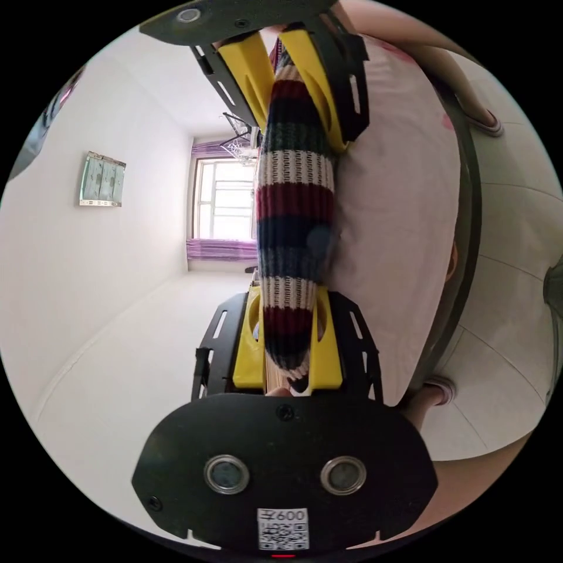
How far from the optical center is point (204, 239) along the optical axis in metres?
4.464

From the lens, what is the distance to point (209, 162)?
3745 mm

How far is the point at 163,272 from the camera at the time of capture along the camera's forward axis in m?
3.499

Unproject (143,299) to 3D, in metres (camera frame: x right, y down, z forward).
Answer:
(-2.952, 0.281, 2.765)

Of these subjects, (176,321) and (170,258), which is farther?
(170,258)

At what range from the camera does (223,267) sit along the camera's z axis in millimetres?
5067

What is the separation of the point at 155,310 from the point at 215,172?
4102 millimetres

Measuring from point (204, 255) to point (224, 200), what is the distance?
1.799m

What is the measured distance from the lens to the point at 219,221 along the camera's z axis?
4.713 m

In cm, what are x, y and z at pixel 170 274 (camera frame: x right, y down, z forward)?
(-299.7, -31.9, 379.8)

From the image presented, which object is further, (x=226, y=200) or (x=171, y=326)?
(x=226, y=200)

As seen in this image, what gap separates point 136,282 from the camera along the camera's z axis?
2517 mm

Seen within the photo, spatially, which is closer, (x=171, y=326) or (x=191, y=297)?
(x=171, y=326)

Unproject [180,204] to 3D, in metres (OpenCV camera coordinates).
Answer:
(-2.788, -2.245, 3.683)

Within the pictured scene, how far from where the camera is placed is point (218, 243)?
15.111ft

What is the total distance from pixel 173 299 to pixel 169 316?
638 mm

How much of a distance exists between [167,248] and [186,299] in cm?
147.7

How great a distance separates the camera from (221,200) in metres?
4.470

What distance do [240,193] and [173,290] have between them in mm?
3388

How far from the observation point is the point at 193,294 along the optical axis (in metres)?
3.525

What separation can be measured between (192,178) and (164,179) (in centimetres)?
127.5
